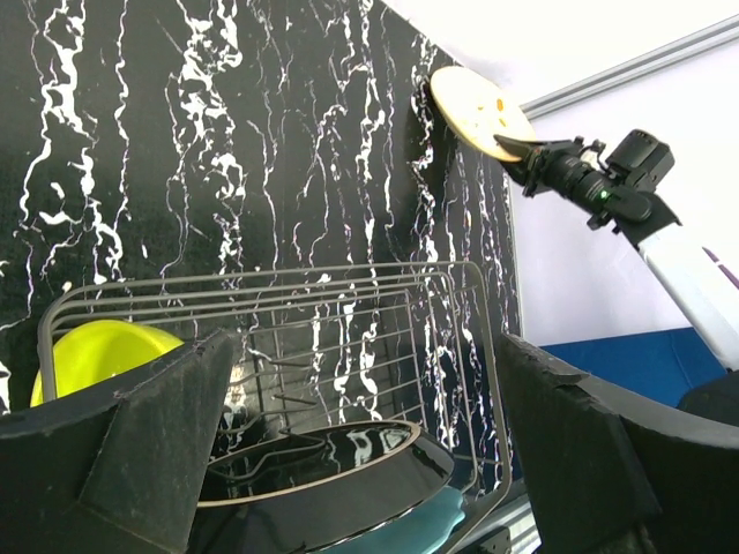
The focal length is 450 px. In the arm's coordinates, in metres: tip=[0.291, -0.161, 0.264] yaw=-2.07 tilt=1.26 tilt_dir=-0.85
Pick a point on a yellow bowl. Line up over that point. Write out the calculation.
Yellow bowl: at (101, 349)
Spot straight below the gripper: (108, 363)
Error right in the image ≈ -0.023 m
Error up in the image ≈ 0.006 m
Image right, in the arm's axes = (cos(yaw), sin(yaw)) = (cos(-2.07), sin(-2.07)) = (-0.479, -0.878)
Image up, in the arm's axes = (-sin(yaw), cos(yaw)) = (0.878, -0.479)
Move = error right * image right + error up * image up = -0.023 * (-0.479, -0.878) + 0.006 * (0.878, -0.479) = (0.016, 0.017) m
Target = tip + move = (0.291, -0.161) + (0.016, 0.017) = (0.307, -0.144) m
Distance to move = sqrt(0.016^2 + 0.017^2) = 0.023 m
Lined up to begin with (within 0.02 m)? 0.023 >= 0.02, so no
